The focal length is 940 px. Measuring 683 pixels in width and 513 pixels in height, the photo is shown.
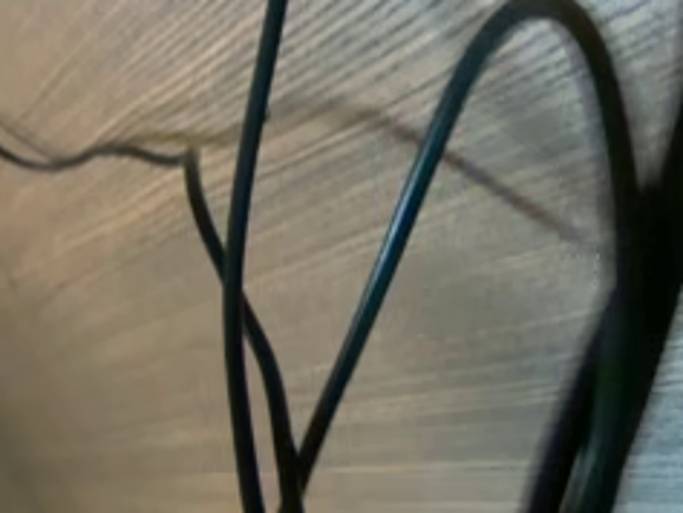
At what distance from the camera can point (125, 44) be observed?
262 millimetres

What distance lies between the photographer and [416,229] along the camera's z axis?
210 mm

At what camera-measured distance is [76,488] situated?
1.932 feet

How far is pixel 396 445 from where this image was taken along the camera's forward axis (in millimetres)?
266

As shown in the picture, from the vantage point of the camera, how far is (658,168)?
0.155 metres

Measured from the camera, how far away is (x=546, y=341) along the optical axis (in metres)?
0.197

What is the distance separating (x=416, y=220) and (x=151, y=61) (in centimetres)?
9.5

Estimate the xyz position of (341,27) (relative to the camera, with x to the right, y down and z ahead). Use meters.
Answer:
(0.000, -0.048, 0.195)

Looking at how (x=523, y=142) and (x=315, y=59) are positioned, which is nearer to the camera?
(x=523, y=142)

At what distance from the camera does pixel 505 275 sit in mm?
197

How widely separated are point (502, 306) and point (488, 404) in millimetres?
34

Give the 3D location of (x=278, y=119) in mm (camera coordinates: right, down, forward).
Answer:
(-15, -33, 227)

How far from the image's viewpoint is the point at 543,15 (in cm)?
15.6

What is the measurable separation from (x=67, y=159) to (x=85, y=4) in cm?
8.1

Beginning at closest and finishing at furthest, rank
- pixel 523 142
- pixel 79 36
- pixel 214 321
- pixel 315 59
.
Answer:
pixel 523 142 → pixel 315 59 → pixel 79 36 → pixel 214 321

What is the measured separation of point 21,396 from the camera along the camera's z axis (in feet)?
1.851

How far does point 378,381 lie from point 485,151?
0.092 meters

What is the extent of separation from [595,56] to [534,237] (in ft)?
0.141

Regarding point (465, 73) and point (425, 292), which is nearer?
point (465, 73)

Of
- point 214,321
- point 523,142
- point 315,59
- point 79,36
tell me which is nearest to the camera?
point 523,142

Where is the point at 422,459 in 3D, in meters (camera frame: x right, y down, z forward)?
(0.023, 0.056, 0.260)

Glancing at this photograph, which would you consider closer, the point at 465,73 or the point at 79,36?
the point at 465,73

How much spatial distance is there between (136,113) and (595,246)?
15.5cm
